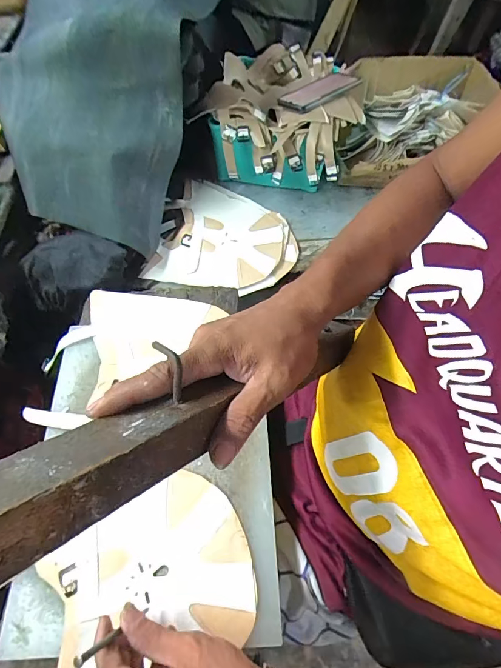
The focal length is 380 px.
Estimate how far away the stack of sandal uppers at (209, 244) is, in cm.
73.6
